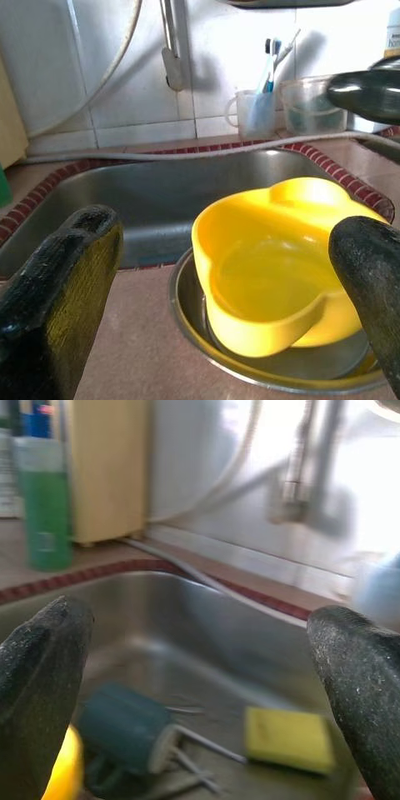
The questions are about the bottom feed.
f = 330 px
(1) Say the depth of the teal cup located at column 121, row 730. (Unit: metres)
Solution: around 0.349 metres
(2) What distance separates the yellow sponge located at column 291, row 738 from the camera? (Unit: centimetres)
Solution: around 38.7 centimetres
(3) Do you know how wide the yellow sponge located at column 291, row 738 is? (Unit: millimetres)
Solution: around 69 millimetres
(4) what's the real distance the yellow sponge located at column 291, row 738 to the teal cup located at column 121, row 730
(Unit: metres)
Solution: around 0.197 metres
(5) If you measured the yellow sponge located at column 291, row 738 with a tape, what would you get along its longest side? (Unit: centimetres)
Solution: around 9.9 centimetres
